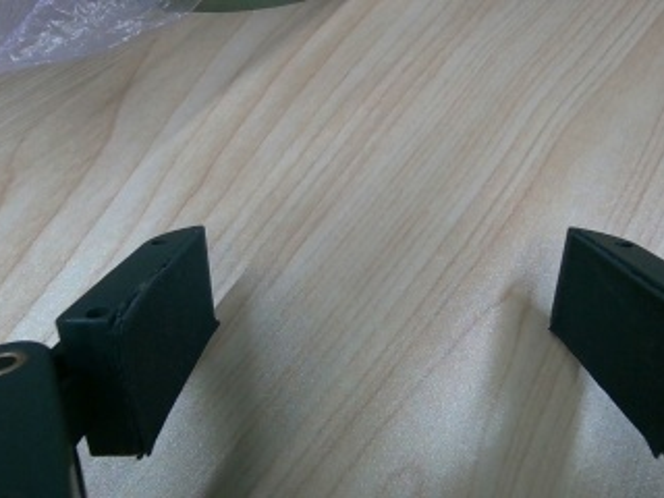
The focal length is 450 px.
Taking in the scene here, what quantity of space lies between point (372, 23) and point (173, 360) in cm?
12.3

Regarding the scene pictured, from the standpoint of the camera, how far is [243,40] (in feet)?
0.474

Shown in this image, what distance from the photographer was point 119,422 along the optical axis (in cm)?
6.7

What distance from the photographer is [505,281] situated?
107mm

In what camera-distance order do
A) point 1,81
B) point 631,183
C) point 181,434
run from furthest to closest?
point 1,81 → point 631,183 → point 181,434

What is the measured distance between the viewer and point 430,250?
111mm

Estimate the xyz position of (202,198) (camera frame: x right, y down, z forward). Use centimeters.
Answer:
(-3.4, -1.3, 11.9)

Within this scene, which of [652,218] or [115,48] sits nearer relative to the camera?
[652,218]

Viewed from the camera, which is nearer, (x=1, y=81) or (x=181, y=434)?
(x=181, y=434)

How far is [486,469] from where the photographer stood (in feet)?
0.294

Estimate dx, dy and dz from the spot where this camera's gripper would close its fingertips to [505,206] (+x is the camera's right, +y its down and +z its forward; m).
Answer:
(0.032, -0.019, 0.003)

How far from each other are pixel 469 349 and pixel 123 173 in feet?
0.328

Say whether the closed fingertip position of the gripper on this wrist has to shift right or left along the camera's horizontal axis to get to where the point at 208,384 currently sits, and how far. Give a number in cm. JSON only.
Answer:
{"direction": "left", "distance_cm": 4.0}

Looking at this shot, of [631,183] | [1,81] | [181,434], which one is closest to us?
[181,434]

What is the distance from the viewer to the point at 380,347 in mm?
101

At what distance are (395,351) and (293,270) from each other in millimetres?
31

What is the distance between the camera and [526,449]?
9.1 cm

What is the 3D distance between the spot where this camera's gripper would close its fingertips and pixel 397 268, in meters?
0.006

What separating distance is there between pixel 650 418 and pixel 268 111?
0.375 feet

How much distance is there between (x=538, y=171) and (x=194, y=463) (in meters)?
0.110

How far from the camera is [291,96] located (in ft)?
0.439

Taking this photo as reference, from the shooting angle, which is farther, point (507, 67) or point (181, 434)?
point (507, 67)

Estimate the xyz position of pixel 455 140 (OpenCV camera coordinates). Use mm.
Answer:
(35, -31, 126)

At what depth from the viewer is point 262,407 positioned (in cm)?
9.6

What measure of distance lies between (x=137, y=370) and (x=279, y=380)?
0.123 ft

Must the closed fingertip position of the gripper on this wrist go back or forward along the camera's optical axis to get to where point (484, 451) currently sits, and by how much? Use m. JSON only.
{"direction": "back", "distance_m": 0.022}

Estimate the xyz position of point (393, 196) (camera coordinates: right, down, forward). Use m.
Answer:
(0.016, -0.014, 0.118)
